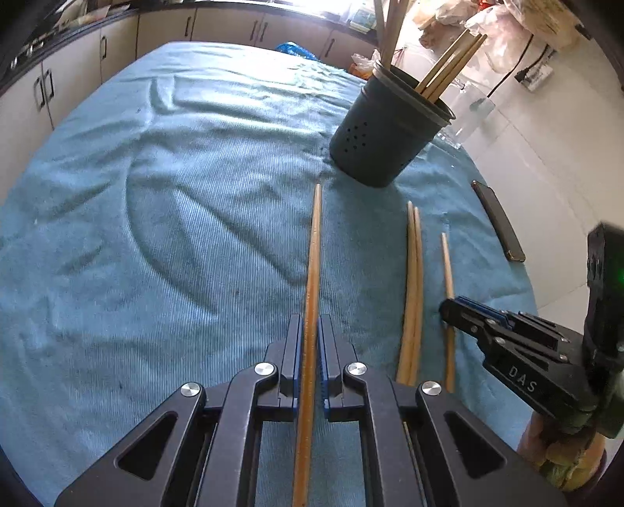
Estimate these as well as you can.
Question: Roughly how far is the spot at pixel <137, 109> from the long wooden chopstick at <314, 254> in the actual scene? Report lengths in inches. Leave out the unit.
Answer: 9.2

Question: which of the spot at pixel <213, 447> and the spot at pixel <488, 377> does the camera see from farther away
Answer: spot at pixel <488, 377>

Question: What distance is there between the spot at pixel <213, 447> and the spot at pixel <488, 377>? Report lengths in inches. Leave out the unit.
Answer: 9.5

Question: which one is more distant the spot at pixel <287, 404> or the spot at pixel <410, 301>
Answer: spot at pixel <410, 301>

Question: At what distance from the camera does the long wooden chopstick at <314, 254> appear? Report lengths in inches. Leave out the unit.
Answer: 6.1

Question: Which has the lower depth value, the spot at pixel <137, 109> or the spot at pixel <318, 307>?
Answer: spot at pixel <318, 307>

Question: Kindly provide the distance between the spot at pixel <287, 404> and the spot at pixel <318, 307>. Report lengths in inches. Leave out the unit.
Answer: 3.0

